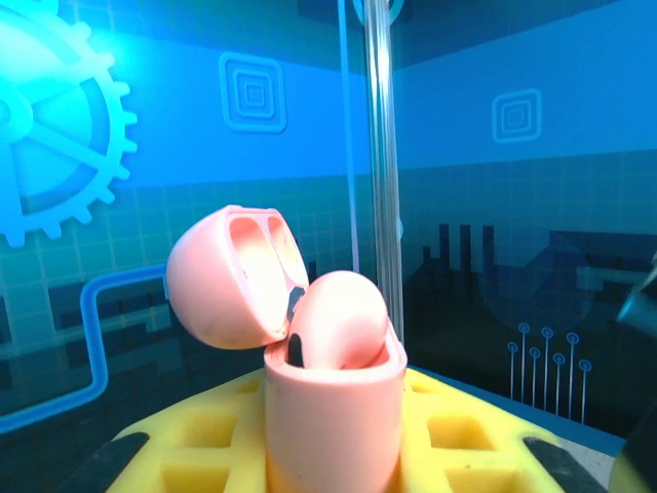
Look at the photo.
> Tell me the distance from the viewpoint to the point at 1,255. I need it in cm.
43 cm.
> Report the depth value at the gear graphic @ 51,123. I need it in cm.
46 cm.
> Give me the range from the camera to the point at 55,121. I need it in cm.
46 cm.
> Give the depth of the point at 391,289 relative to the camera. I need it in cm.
83 cm.
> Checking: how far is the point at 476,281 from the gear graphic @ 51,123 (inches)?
26 in.
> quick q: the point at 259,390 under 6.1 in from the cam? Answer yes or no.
Yes.
